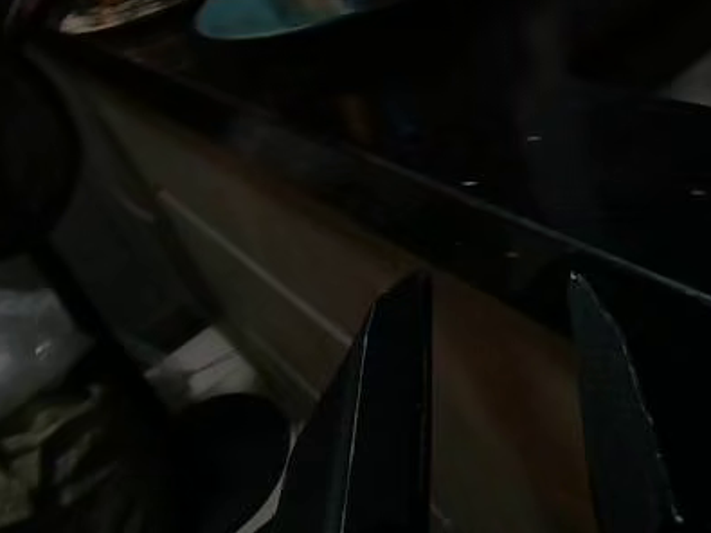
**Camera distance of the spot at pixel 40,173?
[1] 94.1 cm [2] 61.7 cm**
1

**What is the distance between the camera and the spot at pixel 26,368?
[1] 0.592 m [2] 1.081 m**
2

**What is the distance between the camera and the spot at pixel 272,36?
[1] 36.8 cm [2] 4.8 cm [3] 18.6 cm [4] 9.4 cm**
1

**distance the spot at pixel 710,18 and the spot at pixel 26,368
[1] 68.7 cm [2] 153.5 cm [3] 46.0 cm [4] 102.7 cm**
4

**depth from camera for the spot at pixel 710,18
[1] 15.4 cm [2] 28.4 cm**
2

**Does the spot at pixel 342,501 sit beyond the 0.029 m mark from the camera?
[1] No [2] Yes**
2

